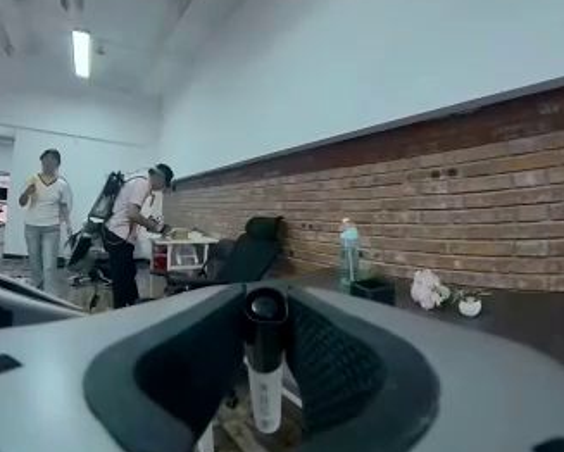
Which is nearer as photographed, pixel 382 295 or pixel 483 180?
pixel 382 295

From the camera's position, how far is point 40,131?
10.513ft

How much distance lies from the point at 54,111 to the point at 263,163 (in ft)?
13.839

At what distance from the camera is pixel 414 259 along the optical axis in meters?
1.104

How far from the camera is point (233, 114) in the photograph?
2101mm

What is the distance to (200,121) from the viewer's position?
2.738 meters

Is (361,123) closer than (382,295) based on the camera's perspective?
No

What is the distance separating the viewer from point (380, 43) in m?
0.976

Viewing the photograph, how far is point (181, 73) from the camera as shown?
3.528 m

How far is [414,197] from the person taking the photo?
1.084 metres

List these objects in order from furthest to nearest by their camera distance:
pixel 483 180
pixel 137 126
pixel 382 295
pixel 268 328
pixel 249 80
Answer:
1. pixel 137 126
2. pixel 249 80
3. pixel 483 180
4. pixel 382 295
5. pixel 268 328

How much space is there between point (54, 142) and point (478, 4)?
543.4 cm

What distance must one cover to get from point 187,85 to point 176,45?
0.605 metres

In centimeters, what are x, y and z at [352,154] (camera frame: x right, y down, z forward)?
(38.2, -37.2, 132.9)

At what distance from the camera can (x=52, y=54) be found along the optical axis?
267.6 cm

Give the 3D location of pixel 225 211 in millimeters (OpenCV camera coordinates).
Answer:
(-557, -134, 2531)

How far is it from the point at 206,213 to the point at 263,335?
9.653ft

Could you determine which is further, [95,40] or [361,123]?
[95,40]

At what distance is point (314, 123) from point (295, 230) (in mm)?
700

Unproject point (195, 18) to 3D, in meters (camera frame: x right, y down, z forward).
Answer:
(-1.015, -2.358, 2.299)

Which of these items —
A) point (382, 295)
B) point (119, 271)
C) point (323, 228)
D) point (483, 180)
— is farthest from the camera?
point (119, 271)

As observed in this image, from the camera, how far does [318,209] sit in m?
1.558

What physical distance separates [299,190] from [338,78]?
74.5cm
